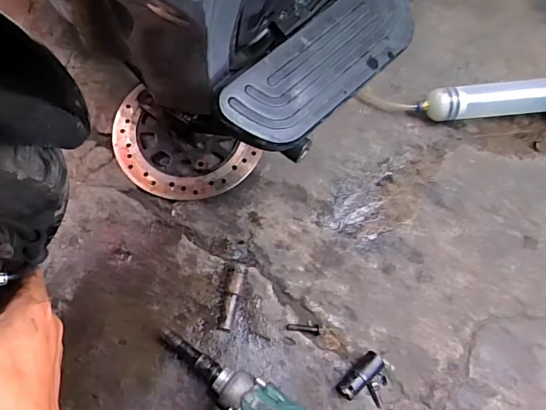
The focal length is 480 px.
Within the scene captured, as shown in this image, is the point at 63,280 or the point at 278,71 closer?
the point at 278,71

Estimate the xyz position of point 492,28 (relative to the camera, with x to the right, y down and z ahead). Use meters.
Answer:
(0.341, -0.274, 0.789)

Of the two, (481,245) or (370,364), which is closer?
(370,364)

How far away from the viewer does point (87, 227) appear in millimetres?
609

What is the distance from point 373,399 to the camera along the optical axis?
552 mm

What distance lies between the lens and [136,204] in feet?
2.06

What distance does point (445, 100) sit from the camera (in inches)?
26.68

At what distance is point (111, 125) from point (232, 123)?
1.303 ft

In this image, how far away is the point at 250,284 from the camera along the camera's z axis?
1.953 ft

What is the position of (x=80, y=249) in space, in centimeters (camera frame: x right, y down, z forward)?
(-24.7, 5.7, 59.7)

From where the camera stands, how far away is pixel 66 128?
0.32 metres

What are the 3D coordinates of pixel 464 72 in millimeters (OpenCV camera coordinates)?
(284, -196, 749)

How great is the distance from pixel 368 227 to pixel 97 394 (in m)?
0.39

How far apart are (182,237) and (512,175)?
0.45 m

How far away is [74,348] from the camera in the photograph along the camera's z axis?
545mm

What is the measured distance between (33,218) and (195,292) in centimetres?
23.9

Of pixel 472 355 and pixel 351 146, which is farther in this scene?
pixel 351 146

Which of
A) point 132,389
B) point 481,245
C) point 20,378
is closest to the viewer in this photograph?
point 20,378

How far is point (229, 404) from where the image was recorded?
0.49m

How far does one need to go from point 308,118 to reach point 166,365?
13.98 inches

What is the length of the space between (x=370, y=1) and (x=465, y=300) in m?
0.39

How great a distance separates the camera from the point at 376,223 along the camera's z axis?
648mm

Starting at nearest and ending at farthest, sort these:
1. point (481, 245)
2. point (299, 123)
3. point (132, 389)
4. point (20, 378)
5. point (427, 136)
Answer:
point (20, 378), point (299, 123), point (132, 389), point (481, 245), point (427, 136)
